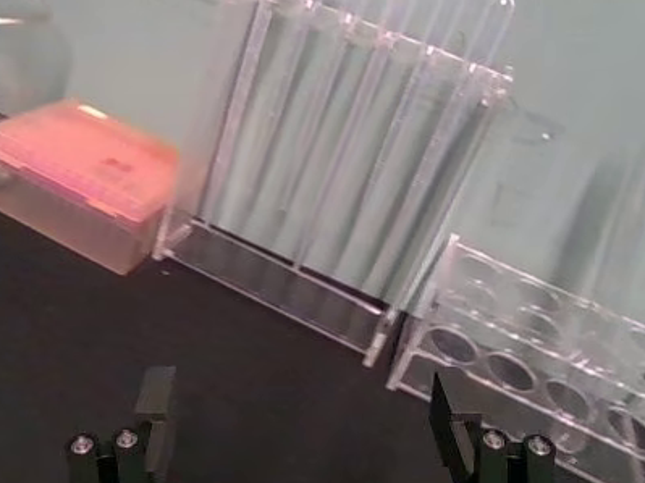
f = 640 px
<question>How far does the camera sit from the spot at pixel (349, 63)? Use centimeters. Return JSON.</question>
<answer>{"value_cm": 38.5}</answer>
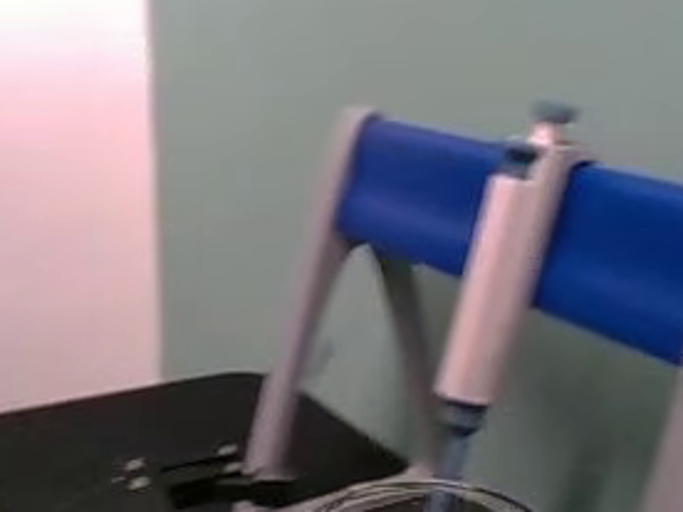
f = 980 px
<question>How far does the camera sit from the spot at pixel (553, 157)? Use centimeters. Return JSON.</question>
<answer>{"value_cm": 41.6}</answer>
